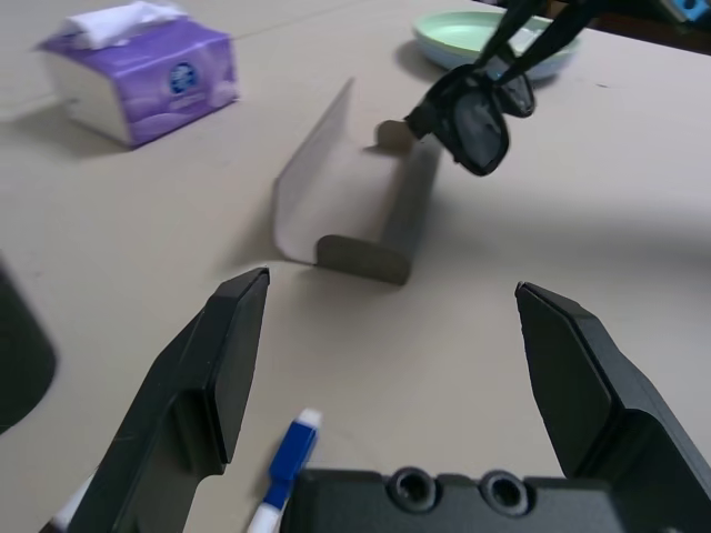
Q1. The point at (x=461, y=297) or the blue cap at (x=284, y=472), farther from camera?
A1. The point at (x=461, y=297) is the more distant one.

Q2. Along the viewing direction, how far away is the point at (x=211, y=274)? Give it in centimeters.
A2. About 26 cm from the camera.

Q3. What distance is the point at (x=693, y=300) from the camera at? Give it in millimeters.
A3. About 271 mm.

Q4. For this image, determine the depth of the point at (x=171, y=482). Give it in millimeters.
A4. Around 73 mm.

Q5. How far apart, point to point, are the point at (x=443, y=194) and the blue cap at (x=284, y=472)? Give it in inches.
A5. I'd say 9 in.

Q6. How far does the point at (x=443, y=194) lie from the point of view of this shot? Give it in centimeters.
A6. Maybe 33 cm.

